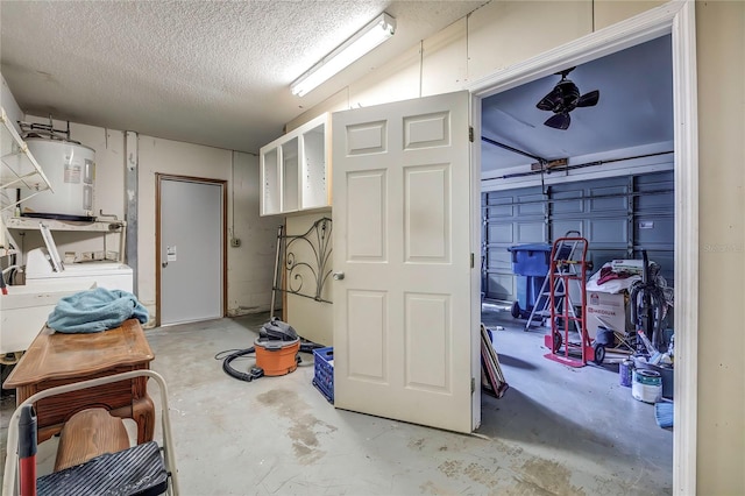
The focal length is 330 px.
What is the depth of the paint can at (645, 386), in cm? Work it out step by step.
Opposite edges: (647, 369), (647, 403)
Physical span: about 25.4 cm
Span in the image = 403 - 369 = 34 px
Distance = focal length * physical span / span in the image = 330 * 25.4 / 34 = 246.5 cm
